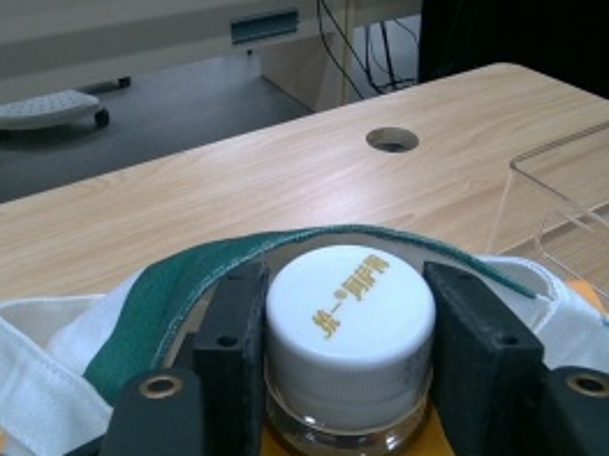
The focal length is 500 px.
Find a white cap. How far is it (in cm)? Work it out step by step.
Location: (350, 302)
Edges: (350, 246), (350, 429)
Size in the image = 429 - 246 = 183 px
Real size ≈ 3.2 cm
Distance from the camera = focal length * real size / size in the image = 500 * 3.2 / 183 = 8.7 cm
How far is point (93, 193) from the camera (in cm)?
42.2
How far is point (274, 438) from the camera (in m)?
0.089
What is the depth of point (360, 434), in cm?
8.1
